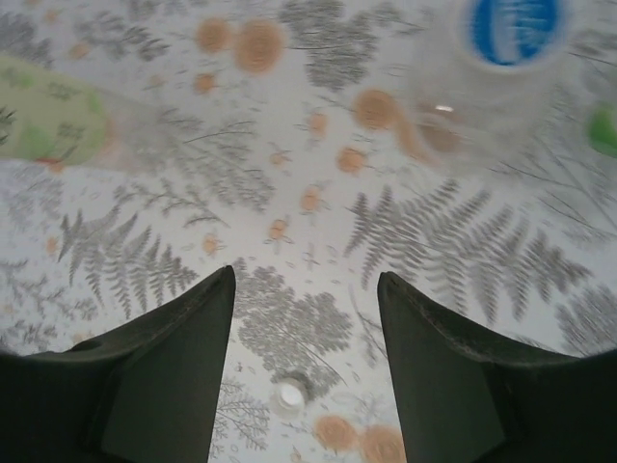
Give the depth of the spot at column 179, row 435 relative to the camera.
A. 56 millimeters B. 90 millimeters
B
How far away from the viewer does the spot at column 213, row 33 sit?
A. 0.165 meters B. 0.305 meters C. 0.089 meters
B
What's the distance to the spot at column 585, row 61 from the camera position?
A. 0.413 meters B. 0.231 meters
B
